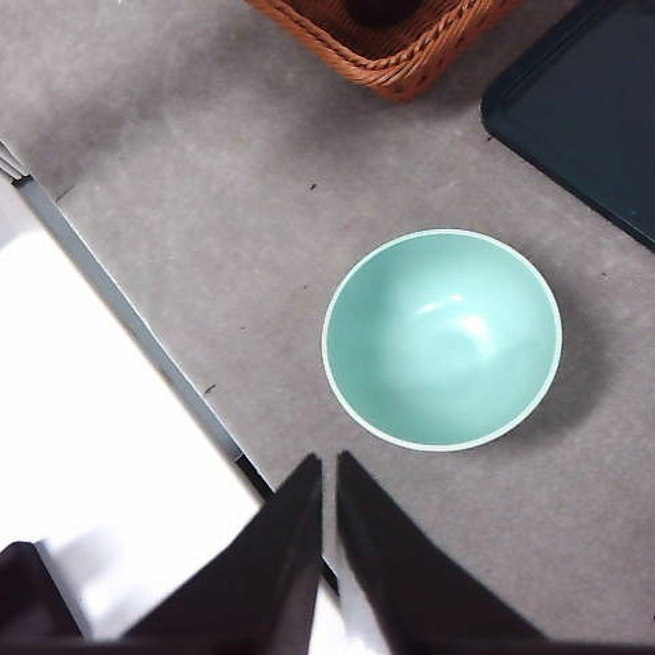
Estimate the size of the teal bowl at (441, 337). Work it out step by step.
Real size ~ 11.8 cm
Edges: (322, 339), (561, 339)
Size in the image = 561 - 322 = 239 px
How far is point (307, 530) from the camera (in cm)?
9.3
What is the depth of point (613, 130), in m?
0.38
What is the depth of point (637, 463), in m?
0.32
